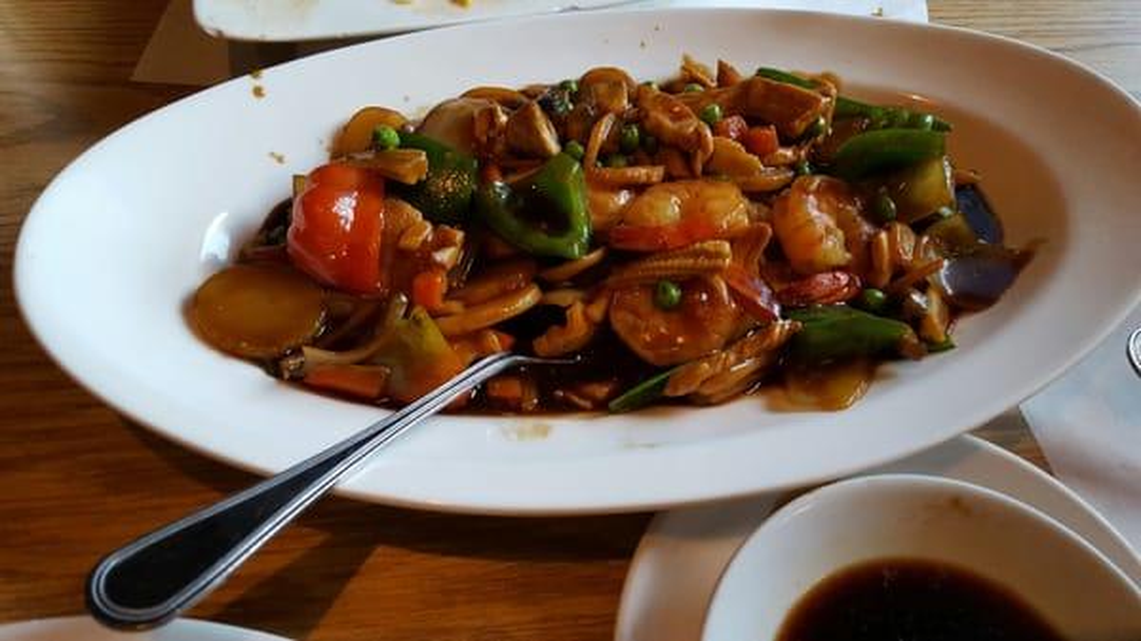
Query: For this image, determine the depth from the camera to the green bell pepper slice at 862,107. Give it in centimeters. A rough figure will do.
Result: 53 cm
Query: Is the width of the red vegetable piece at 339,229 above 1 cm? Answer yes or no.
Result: yes
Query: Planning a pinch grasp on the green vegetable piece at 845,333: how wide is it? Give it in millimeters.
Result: 16 mm
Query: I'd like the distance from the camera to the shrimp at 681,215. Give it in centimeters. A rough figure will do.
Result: 48 cm
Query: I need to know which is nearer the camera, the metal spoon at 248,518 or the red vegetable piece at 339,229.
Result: the metal spoon
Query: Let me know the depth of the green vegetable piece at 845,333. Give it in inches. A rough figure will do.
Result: 18 in
